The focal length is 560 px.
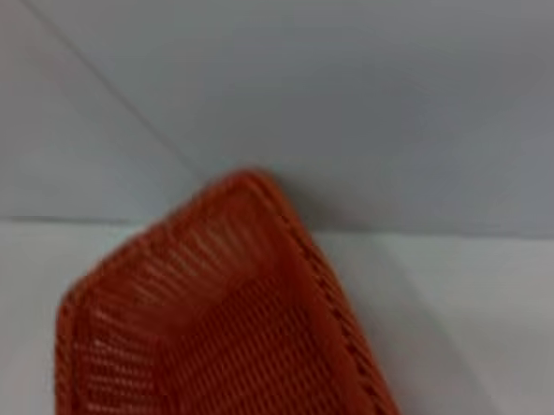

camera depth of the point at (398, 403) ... 363 mm.
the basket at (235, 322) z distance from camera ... 462 mm.
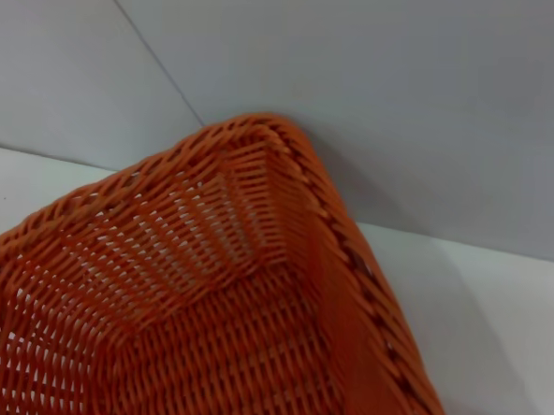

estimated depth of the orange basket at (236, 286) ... 343 mm.
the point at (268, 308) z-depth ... 325 mm.
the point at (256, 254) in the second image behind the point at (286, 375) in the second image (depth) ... 44 mm.
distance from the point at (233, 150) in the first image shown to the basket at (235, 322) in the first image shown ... 142 mm.
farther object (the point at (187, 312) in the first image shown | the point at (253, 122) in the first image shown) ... The point at (187, 312) in the first image shown.
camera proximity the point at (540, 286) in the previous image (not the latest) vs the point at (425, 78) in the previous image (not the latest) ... The point at (425, 78) in the previous image (not the latest).
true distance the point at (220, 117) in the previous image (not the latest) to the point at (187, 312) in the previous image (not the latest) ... 184 mm.
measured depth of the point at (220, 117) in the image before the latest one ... 389 mm.
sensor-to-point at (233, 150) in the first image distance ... 421 mm.
